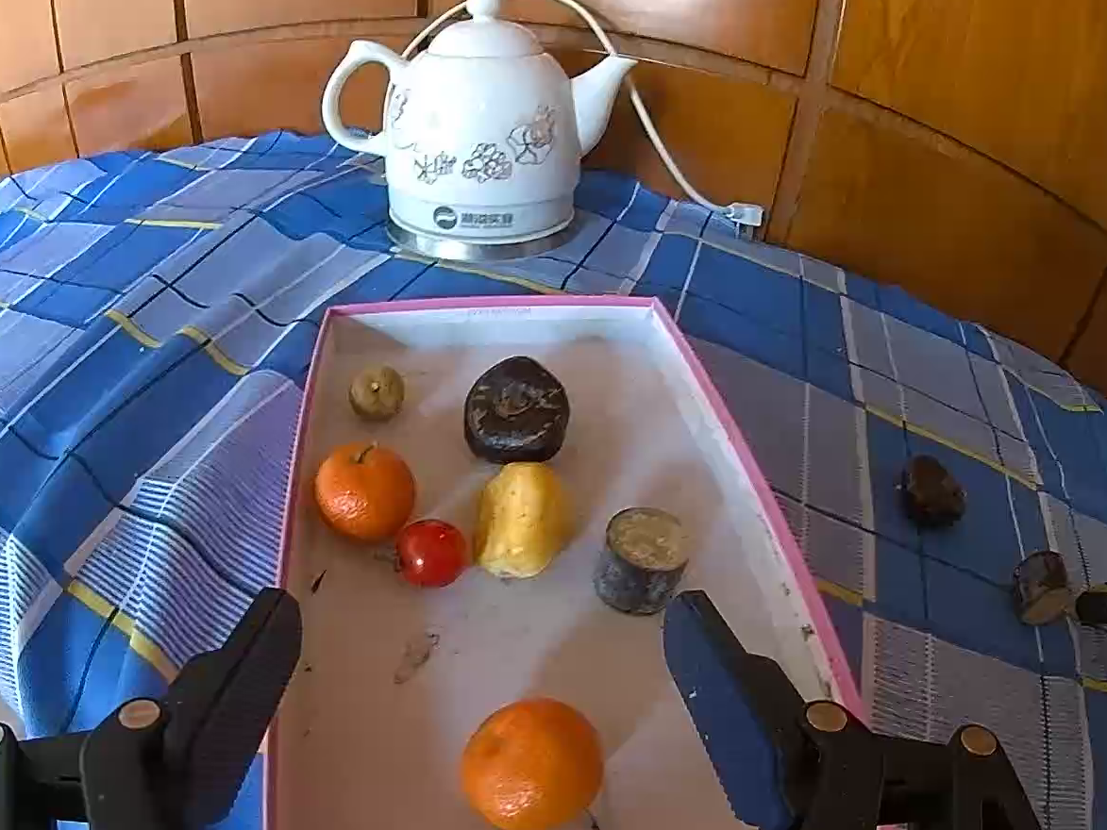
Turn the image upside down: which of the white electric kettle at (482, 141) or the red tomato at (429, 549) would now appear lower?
the white electric kettle
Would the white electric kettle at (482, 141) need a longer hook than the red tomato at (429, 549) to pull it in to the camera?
yes
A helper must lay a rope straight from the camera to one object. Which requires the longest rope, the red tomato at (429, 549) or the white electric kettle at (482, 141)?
the white electric kettle
